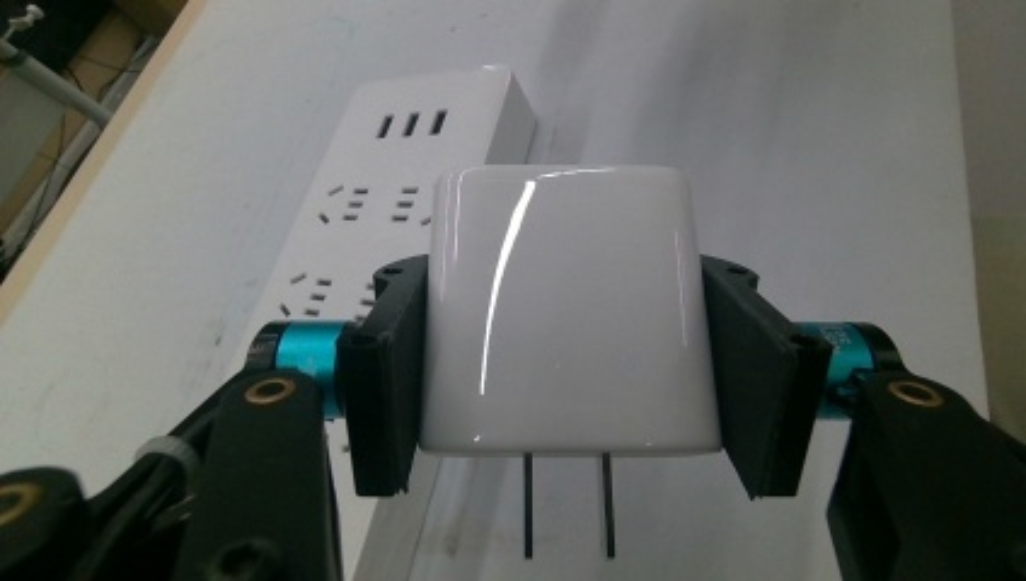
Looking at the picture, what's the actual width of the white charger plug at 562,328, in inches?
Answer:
1.6 inches
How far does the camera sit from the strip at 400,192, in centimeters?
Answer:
21.1 centimeters
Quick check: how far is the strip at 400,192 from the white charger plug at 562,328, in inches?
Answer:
6.0 inches
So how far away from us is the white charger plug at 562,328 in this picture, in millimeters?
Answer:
76 millimeters
